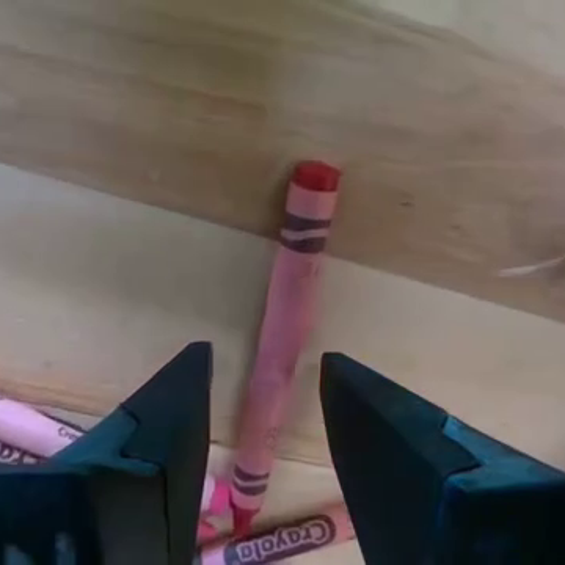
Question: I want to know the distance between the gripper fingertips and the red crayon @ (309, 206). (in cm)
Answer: Around 3.6 cm

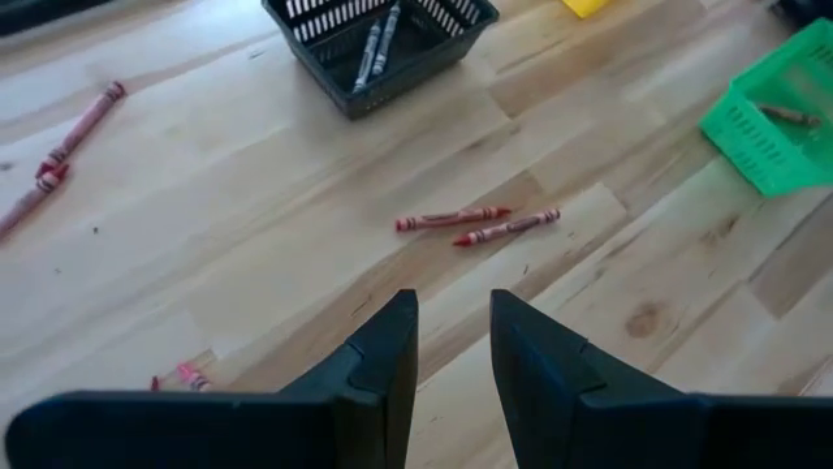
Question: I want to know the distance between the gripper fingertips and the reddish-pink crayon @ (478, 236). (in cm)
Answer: Around 22.0 cm

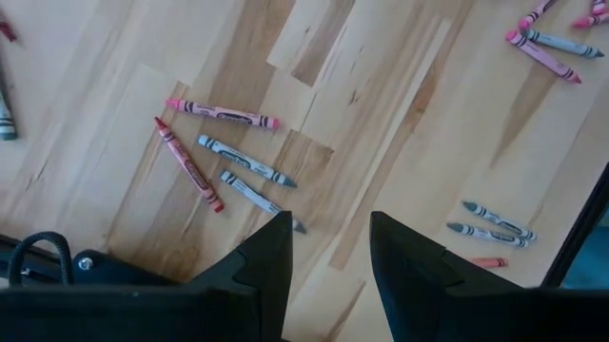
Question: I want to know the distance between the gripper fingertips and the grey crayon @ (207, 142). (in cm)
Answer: Around 17.4 cm

